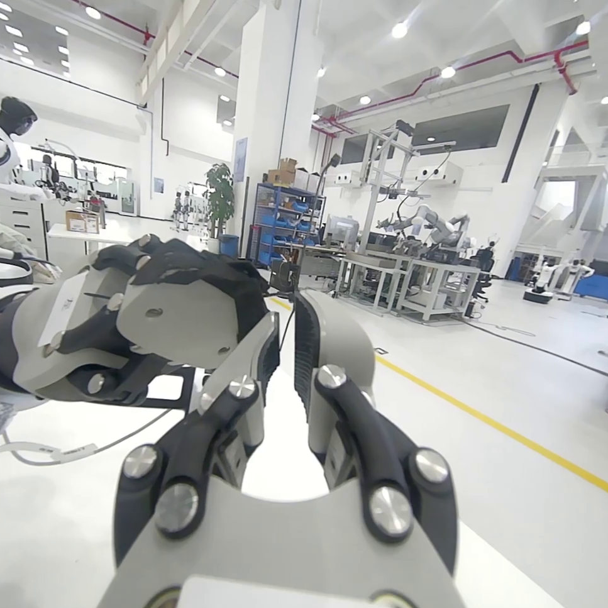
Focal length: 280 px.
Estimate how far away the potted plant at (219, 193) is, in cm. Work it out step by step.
Physical span ≈ 129.3 cm
Opposite edges: (218, 163), (221, 234)
Span in pixels = √((221 - 218)² + (234 - 163)²) = 71 px
Depth = focal length · physical span / span in pixels = 280 · 129.3 / 71 = 509.9 cm
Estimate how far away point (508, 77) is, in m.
4.817
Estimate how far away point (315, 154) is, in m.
6.780
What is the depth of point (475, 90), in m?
5.332
